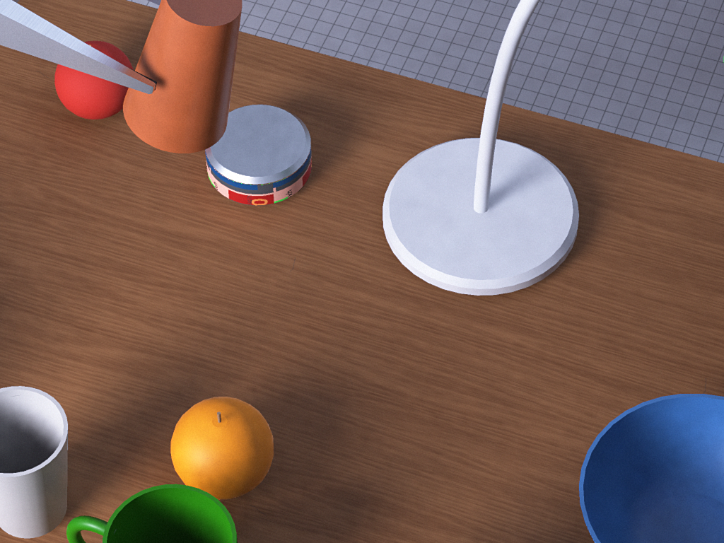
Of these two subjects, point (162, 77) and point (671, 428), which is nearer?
point (162, 77)

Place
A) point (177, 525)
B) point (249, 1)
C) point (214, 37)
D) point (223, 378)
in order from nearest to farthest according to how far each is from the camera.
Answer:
1. point (214, 37)
2. point (177, 525)
3. point (223, 378)
4. point (249, 1)

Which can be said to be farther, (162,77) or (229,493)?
(229,493)

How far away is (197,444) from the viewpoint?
1.606m

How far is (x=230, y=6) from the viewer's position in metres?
1.475

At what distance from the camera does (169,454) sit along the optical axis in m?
1.676

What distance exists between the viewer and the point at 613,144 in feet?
6.101

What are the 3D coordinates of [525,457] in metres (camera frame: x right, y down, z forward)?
(0.120, 0.137, 1.673)

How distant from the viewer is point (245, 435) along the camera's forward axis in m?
1.610

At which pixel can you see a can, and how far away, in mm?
(260, 155), 1809 mm

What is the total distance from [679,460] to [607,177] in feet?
0.932

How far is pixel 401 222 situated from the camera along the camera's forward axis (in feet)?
5.865

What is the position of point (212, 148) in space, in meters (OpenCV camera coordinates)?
(-0.119, -0.098, 1.814)

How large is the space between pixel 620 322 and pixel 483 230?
13.0 cm

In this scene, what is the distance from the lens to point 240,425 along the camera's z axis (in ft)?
5.286

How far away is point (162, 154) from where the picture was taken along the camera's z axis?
185.7cm

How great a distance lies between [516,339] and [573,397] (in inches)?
2.67

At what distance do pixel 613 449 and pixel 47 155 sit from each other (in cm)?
54.0
